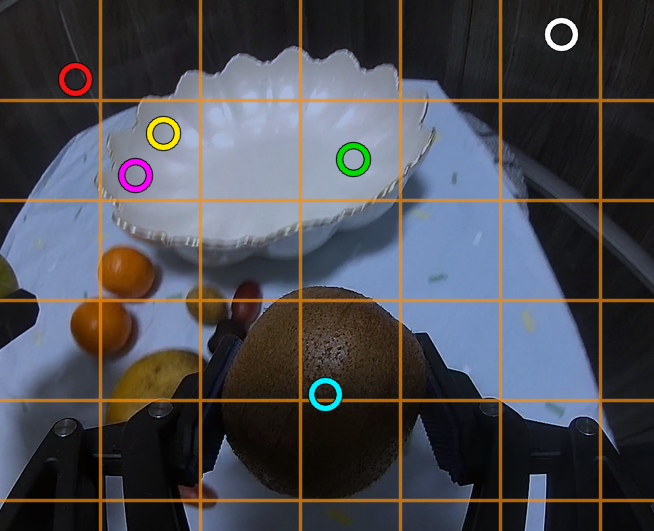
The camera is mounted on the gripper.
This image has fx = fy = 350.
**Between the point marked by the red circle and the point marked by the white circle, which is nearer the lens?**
The nearer one is the point marked by the white circle.

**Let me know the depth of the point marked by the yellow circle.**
Its depth is about 30.8cm.

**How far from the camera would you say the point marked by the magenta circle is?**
I'd estimate 26.7cm.

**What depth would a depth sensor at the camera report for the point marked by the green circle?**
Looks like 30.5cm.

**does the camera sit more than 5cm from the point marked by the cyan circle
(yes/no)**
Yes

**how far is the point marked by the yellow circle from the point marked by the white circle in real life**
The distance is about 43.6cm.

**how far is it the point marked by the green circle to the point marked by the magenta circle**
That's roughly 20.0cm.

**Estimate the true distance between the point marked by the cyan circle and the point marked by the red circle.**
That's roughly 61.6cm.

